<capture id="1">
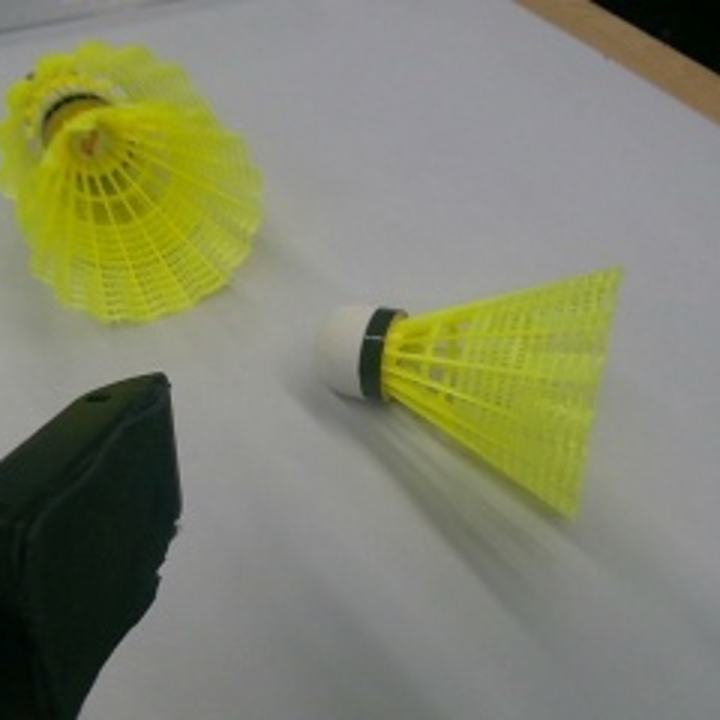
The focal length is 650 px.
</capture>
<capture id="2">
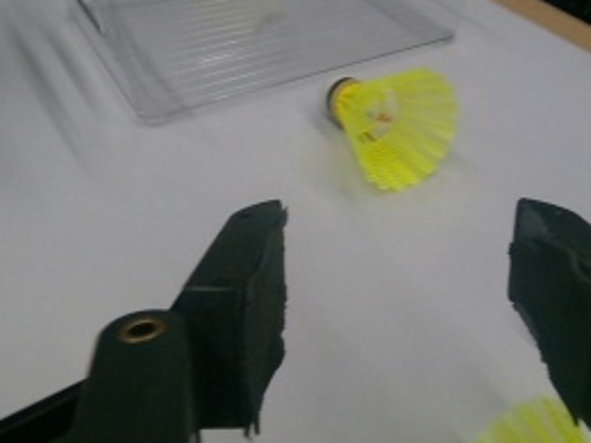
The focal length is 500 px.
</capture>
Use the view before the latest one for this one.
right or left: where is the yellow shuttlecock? left
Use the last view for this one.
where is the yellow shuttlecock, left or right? right
